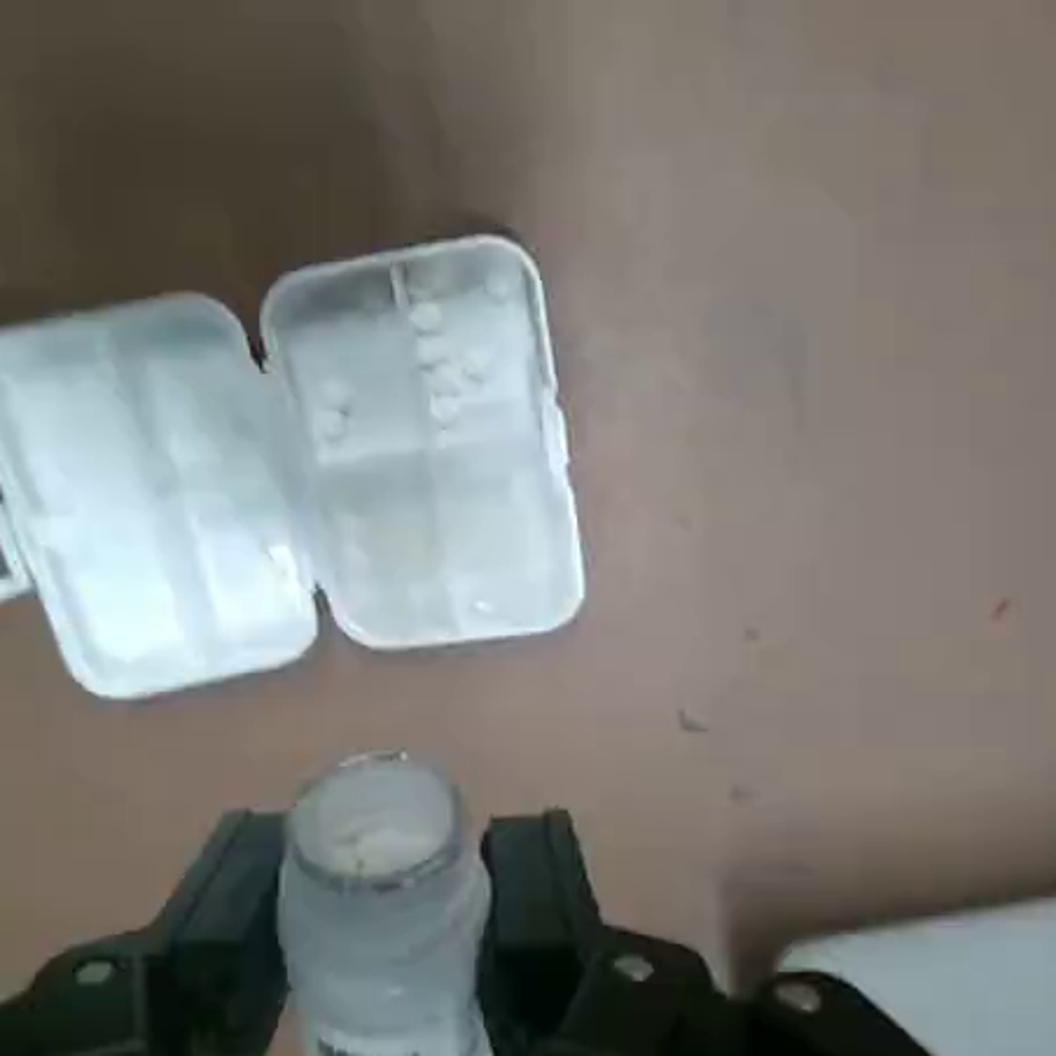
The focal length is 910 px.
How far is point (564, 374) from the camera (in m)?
0.26
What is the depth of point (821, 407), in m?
0.26
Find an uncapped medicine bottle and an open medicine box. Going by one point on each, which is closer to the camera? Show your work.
Uncapped medicine bottle: pixel (374, 959), depth ~ 11.0 cm
Open medicine box: pixel (141, 503), depth ~ 25.7 cm
Comparison: 11.0 < 25.7
Closer: uncapped medicine bottle
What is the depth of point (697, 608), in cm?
28.4
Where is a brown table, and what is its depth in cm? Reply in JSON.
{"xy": [867, 279], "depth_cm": 24.6}
